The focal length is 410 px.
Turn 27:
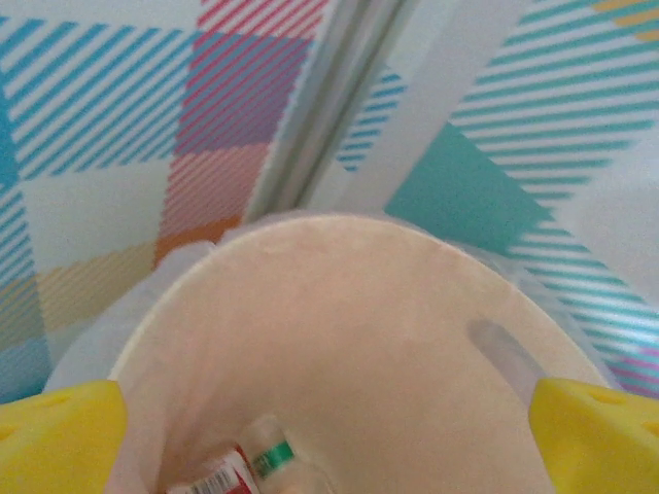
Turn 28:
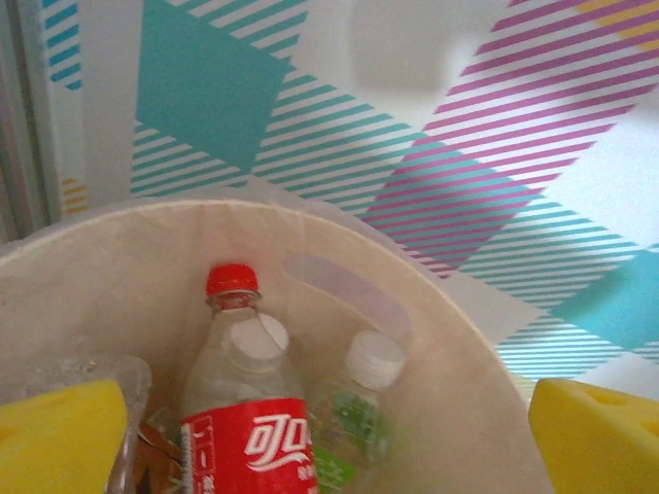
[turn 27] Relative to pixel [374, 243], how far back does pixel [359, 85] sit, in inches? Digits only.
2.3
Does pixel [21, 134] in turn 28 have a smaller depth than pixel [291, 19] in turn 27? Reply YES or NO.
NO.
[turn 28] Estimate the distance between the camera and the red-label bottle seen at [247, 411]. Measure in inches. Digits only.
7.2
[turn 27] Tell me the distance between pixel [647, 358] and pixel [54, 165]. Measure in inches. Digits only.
13.6
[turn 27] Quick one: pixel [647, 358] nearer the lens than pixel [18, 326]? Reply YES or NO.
YES.
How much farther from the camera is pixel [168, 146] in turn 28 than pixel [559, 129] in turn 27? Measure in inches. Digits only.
2.7
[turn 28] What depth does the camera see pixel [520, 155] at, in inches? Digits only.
9.5
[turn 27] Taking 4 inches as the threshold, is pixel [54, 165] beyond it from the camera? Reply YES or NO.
YES.
